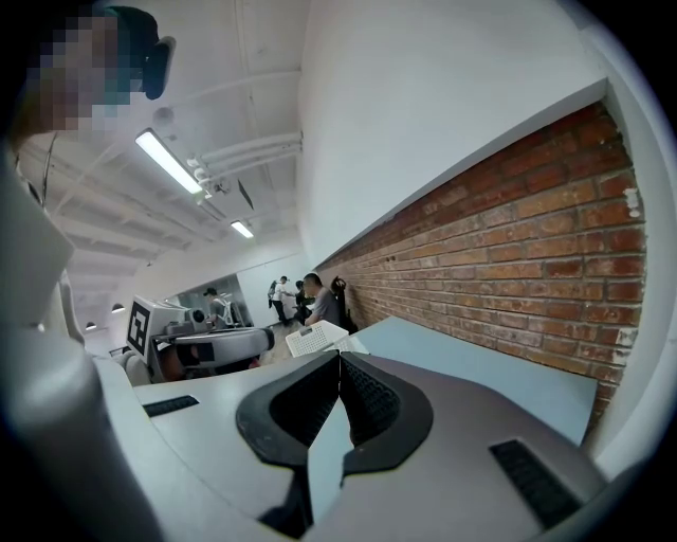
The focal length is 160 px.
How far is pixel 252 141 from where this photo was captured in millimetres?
1271

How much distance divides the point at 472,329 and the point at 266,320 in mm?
5311

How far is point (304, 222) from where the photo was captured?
3.27 metres

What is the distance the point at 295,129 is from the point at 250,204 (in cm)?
154.7

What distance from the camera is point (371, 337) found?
99.4 cm

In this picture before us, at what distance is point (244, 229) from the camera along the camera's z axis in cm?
350.2

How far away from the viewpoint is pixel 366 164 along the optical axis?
674 mm

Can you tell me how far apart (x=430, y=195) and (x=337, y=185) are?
70.9 centimetres

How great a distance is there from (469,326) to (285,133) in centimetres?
225.4

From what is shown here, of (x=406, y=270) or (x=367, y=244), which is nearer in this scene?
(x=406, y=270)

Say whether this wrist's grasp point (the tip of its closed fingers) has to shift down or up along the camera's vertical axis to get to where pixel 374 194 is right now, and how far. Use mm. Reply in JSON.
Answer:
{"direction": "up", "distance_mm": 435}

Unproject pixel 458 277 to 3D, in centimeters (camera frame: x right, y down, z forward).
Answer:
(49.4, 1.7, 56.9)

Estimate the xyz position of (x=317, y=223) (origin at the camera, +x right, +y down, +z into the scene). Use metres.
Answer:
(-0.291, -0.684, 2.120)

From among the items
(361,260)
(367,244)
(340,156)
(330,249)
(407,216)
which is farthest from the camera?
(330,249)

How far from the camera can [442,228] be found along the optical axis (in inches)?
22.61

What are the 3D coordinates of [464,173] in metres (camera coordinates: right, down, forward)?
(0.419, -0.336, 0.396)

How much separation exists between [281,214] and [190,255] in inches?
134.64

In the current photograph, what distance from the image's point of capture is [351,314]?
2495mm

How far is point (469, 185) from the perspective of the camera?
0.40 m

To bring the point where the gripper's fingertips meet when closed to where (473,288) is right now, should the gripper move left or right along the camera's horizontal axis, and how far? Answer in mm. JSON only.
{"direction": "right", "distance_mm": 527}

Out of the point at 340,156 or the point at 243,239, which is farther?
the point at 243,239

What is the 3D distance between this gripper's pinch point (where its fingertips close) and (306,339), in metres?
0.90

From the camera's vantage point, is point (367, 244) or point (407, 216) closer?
point (407, 216)

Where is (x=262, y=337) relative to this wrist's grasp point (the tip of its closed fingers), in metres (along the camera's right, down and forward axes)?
(-0.071, 0.012, 0.041)

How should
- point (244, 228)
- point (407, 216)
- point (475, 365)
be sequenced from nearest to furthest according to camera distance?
point (475, 365), point (407, 216), point (244, 228)

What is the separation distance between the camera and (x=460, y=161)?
30.3 centimetres

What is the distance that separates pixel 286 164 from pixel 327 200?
153.5 centimetres
